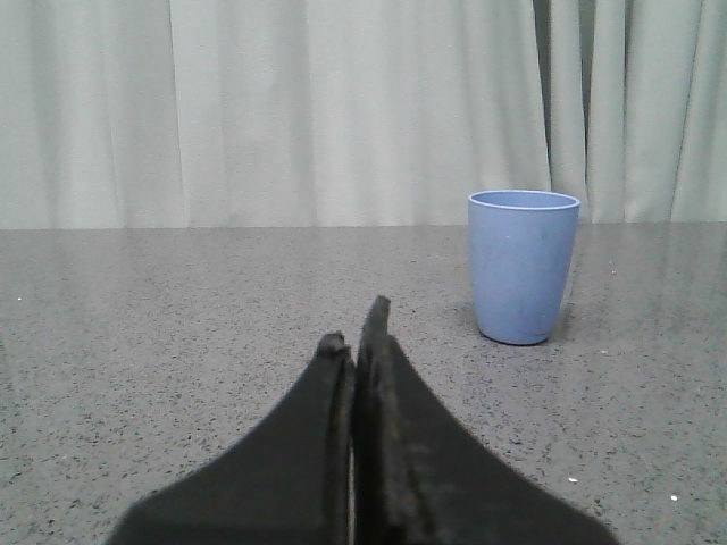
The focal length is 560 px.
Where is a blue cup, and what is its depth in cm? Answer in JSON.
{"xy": [521, 267], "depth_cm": 38.6}
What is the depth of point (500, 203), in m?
0.442
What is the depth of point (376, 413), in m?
0.089
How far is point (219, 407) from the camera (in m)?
0.333
